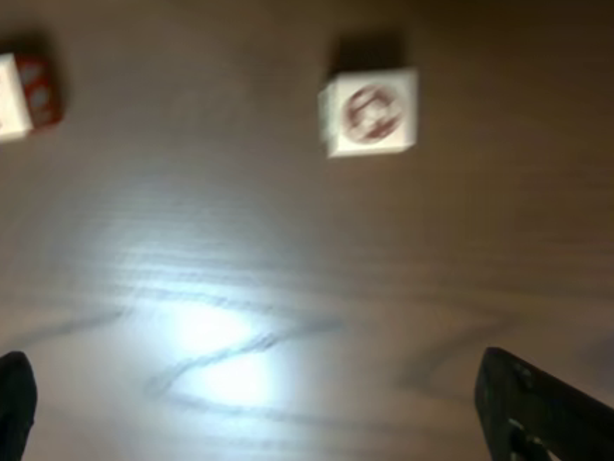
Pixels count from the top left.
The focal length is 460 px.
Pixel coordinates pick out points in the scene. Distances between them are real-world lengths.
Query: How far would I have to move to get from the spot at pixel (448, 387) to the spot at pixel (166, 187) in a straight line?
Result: 179 millimetres
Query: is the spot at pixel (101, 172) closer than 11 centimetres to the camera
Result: No
